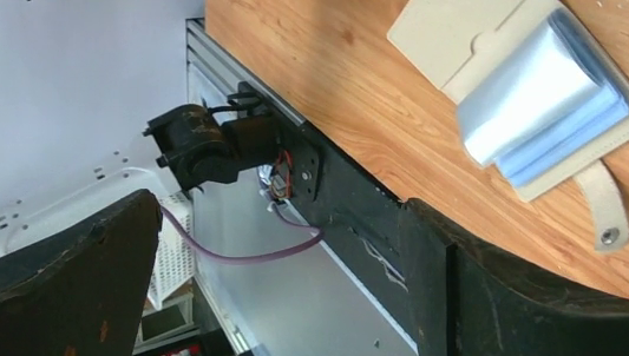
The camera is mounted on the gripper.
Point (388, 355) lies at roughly 54.1cm from the camera.
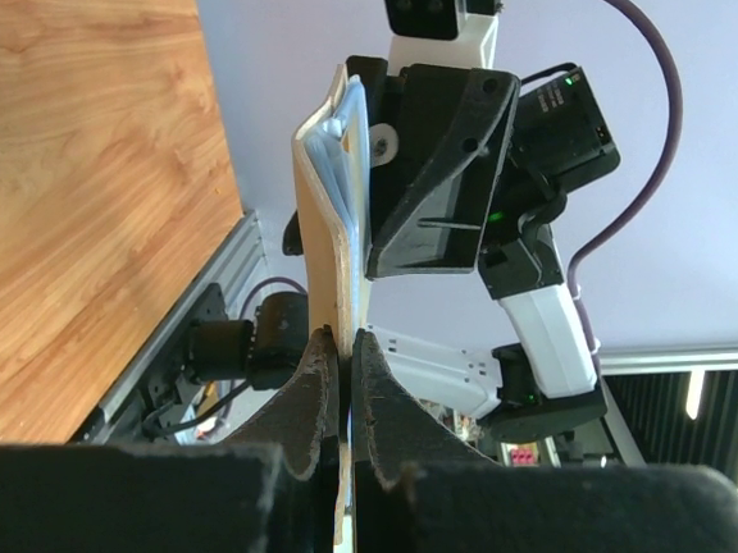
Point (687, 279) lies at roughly 81.9cm from the camera.
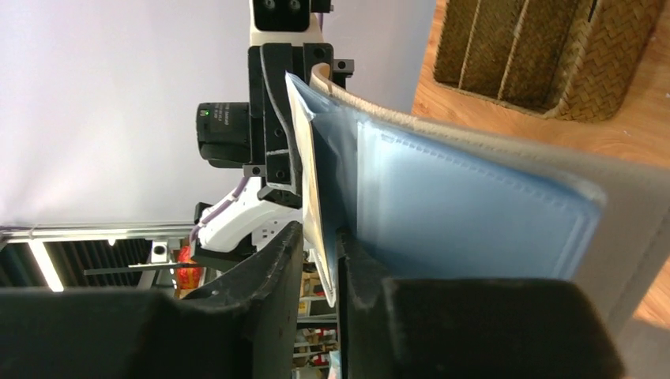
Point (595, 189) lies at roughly 7.0cm from the camera.
